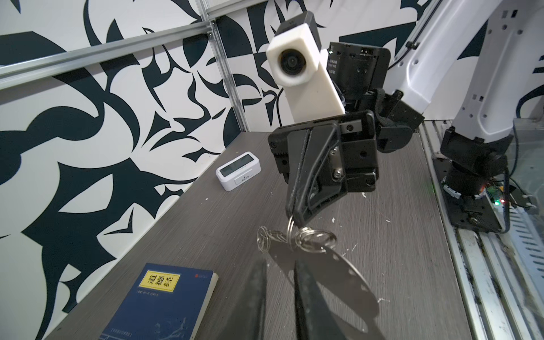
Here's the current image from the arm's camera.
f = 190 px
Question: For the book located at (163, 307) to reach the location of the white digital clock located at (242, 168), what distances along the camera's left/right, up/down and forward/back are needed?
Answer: 10.6 cm right, then 24.2 cm up, then 24.3 cm forward

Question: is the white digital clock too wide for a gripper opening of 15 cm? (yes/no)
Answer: no

